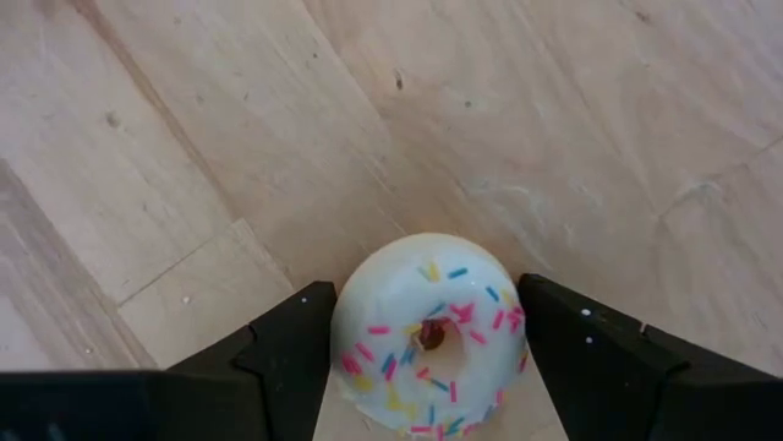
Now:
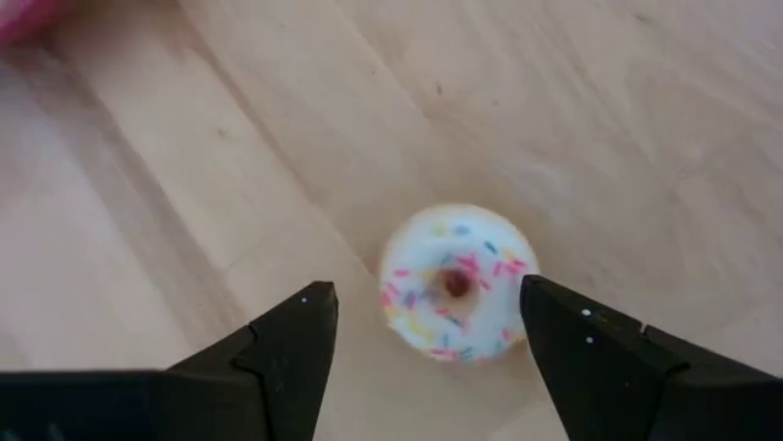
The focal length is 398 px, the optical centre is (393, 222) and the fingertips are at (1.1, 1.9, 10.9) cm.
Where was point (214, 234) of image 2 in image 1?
[103, 253]
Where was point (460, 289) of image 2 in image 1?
[437, 337]
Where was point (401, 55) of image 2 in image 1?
[353, 37]
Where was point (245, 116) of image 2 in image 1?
[143, 97]
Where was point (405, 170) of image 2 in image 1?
[353, 182]
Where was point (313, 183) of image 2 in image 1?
[237, 191]
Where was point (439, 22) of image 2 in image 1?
out of view
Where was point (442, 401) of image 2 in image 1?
out of view
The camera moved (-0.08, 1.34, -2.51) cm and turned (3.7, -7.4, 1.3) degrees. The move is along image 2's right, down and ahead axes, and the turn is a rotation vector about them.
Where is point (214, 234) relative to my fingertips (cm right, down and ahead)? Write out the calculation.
Same point in image 1: (103, 253)
Lens distortion: small
With the camera's turn undone = (103, 253) rotated by (-3.7, 7.4, -1.3) degrees = (175, 281)
Shift in y = 281 - 234 = 47 px
Pixels from centre = 281 - 222 = 59 px
Depth = (focal length * move down - pixels from centre * move ahead) / shift = (398 * 1.34 - 59 * (-2.51)) / 47 = (533.32 - (-148.09)) / 47 = 681.41 / 47 = 14.5 cm
Right of the camera = (x - centre x) * depth / focal length = (214 - 393) * 14.5 / 398 = -6.5 cm
Down from the camera = (y - centre y) * depth / focal length = (234 - 222) * 14.5 / 398 = 0.4 cm
Offset = (right, down, depth) - fingertips = (-6.5, 0.4, 14.5) - (1.1, 1.9, 10.9) = (-7.6, -1.5, 3.6) cm
Is that point where the fingertips would close? no
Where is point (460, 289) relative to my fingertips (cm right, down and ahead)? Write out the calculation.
Same point in image 1: (437, 337)
Lens distortion: small
With the camera's turn undone = (437, 337) rotated by (-3.7, 7.4, -1.3) degrees = (495, 367)
Shift in y = 367 - 289 = 78 px
Pixels from centre = 367 - 222 = 145 px
Depth = (focal length * move down - pixels from centre * move ahead) / shift = (398 * 1.34 - 145 * (-2.51)) / 78 = (533.32 - (-363.95)) / 78 = 897.27 / 78 = 11.5 cm
Right of the camera = (x - centre x) * depth / focal length = (460 - 393) * 11.5 / 398 = 1.9 cm
Down from the camera = (y - centre y) * depth / focal length = (289 - 222) * 11.5 / 398 = 1.9 cm
Offset = (right, down, depth) - fingertips = (1.9, 1.9, 11.5) - (1.1, 1.9, 10.9) = (0.8, 0.0, 0.6) cm
Is that point where the fingertips would close? maybe
